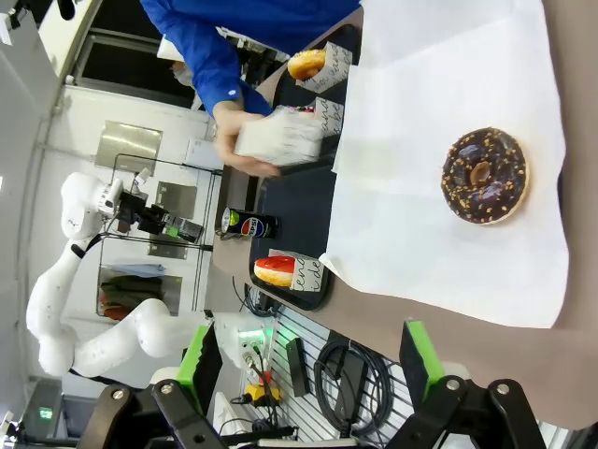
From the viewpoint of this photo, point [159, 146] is 350.2 cm away.
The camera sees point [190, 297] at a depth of 379.7 cm.
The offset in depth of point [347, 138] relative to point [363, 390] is -14.3 cm.
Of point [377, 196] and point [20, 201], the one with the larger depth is point [20, 201].
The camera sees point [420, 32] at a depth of 37.3 cm.
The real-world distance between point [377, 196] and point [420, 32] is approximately 23.2 cm.
